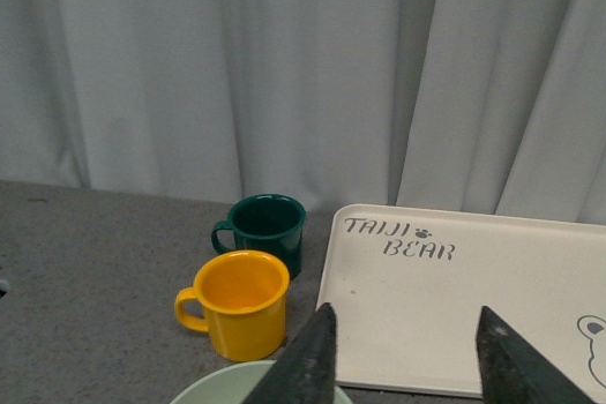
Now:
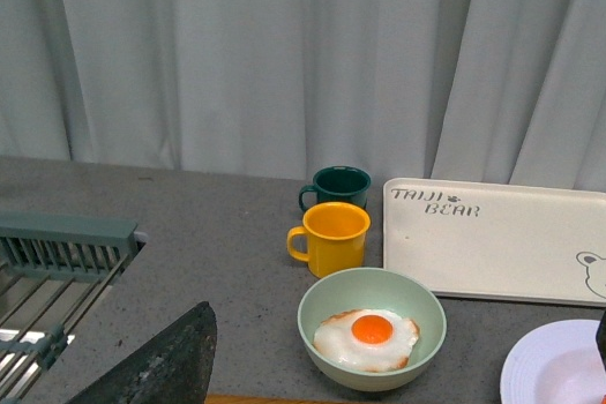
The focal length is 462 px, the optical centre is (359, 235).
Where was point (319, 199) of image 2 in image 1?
[236, 241]
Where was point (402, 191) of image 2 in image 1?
[358, 221]
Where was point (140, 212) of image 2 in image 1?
[13, 249]
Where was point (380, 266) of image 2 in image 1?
hidden
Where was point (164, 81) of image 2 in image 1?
[55, 77]
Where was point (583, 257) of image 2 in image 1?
[586, 325]
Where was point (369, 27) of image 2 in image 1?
[308, 10]
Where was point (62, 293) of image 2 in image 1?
out of view
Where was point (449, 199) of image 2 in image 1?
[417, 233]
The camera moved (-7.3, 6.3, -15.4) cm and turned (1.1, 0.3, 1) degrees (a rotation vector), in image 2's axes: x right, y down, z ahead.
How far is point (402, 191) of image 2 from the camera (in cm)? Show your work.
In image 1: (358, 221)
Lens distortion: small
Corrected for the turn = (358, 221) rotated by (-1.1, -0.3, -1) degrees = (355, 230)
Parallax in x = 355 - 402 = -47 px
Pixels from centre = 355 - 359 = -4 px
Depth = (focal length * move right - pixels from centre * move ahead) / parallax = (462 * (-7.3) - (-4) * (-15.4)) / (-47) = (-3372.6 - 61.6) / (-47) = -3434.2 / (-47) = 73.1 cm
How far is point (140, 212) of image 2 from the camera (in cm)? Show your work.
In image 1: (13, 249)
Lens distortion: small
Corrected for the turn = (13, 249) rotated by (-1.1, -0.3, -1) degrees = (9, 264)
Parallax in x = 9 - 140 = -131 px
Pixels from centre = 9 - 359 = -350 px
Depth = (focal length * move right - pixels from centre * move ahead) / parallax = (462 * (-7.3) - (-350) * (-15.4)) / (-131) = (-3372.6 - 5390) / (-131) = -8762.6 / (-131) = 66.9 cm
